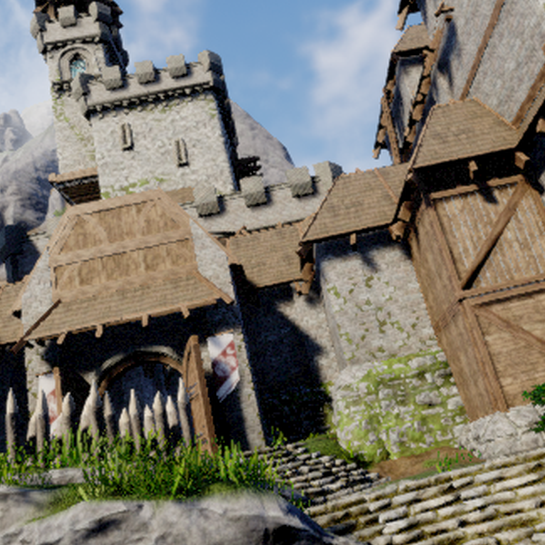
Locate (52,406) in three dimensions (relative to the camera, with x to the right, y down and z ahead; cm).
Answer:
(-617, 389, 1569)

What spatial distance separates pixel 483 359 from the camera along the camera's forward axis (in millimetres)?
12359

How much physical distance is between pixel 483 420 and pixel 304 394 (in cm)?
681

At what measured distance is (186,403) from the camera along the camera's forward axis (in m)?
11.2

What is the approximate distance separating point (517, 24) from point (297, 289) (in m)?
10.3

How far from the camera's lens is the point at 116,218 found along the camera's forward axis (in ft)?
59.4

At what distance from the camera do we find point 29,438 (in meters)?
10.9

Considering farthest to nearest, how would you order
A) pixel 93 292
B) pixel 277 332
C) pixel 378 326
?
pixel 277 332
pixel 93 292
pixel 378 326

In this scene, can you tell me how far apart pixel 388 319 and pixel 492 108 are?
7126mm

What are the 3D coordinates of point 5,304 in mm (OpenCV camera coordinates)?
(-9987, 1319, 21375)

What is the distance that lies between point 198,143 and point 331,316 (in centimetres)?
2919

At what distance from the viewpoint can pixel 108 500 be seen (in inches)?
292

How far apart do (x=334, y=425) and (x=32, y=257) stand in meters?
24.3

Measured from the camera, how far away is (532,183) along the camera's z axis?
1402 centimetres

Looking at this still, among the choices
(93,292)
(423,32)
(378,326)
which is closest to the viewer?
(378,326)

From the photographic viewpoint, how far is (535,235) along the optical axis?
13552 mm

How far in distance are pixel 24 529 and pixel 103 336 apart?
8563 millimetres

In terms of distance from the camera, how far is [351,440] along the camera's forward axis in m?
14.2

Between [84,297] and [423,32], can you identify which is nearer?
[84,297]

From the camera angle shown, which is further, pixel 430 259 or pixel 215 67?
pixel 215 67

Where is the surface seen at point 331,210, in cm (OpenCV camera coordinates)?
(203, -200, 1796)

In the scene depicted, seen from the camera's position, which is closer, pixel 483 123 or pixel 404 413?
pixel 404 413

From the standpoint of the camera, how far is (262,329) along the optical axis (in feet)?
63.6
